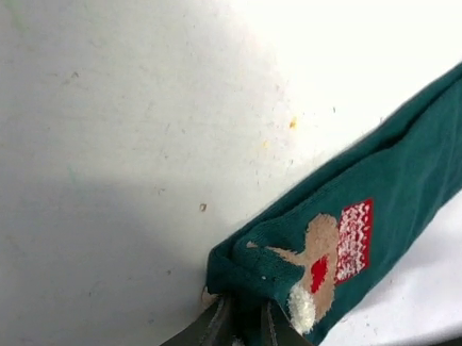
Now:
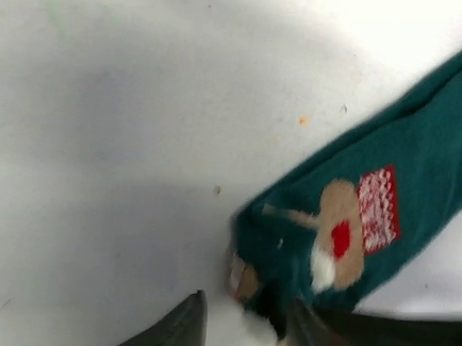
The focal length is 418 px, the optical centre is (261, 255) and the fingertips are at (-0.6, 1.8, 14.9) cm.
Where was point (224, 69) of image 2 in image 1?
[214, 65]
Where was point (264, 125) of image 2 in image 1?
[254, 129]
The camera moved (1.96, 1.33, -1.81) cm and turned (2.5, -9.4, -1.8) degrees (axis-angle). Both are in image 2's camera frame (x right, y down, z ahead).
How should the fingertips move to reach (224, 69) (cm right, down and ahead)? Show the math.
Match in image 1: (214, 65)
Lens distortion: small
With the camera's turn undone = (214, 65) rotated by (-2.5, 9.4, 1.8) degrees = (289, 87)
Shift in x = 289 - 224 = 65 px
Pixels from centre = 289 - 261 = 28 px
Depth = (focal length · move right - pixels from centre · move ahead) / shift = (418 · 1.96 - 28 · (-1.81)) / 65 = (819.28 - (-50.68)) / 65 = 869.96 / 65 = 13.4 cm
Right of the camera = (x - centre x) · depth / focal length = (224 - 261) · 13.4 / 418 = -1.2 cm
Down from the camera = (y - centre y) · depth / focal length = (69 - 255) · 13.4 / 418 = -6.0 cm
From the fingertips = (right, down, depth) - fingertips = (-1.2, -6.0, 13.4) - (-0.6, 1.8, 14.9) = (-0.6, -7.8, -1.5) cm
If I closed now, would that point be between the fingertips? no
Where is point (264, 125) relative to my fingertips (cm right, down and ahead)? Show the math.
Match in image 1: (254, 129)
Lens distortion: small
With the camera's turn undone = (254, 129) rotated by (-2.5, 9.4, 1.8) degrees = (326, 148)
Shift in x = 326 - 264 = 62 px
Pixels from centre = 326 - 261 = 65 px
Depth = (focal length · move right - pixels from centre · move ahead) / shift = (418 · 1.96 - 65 · (-1.81)) / 62 = (819.28 - (-117.65)) / 62 = 936.93 / 62 = 15.1 cm
Right of the camera = (x - centre x) · depth / focal length = (264 - 261) · 15.1 / 418 = 0.1 cm
Down from the camera = (y - centre y) · depth / focal length = (125 - 255) · 15.1 / 418 = -4.7 cm
From the fingertips = (right, down, depth) - fingertips = (0.1, -4.7, 15.1) - (-0.6, 1.8, 14.9) = (0.7, -6.5, 0.2) cm
If I closed now, would that point be between the fingertips? no
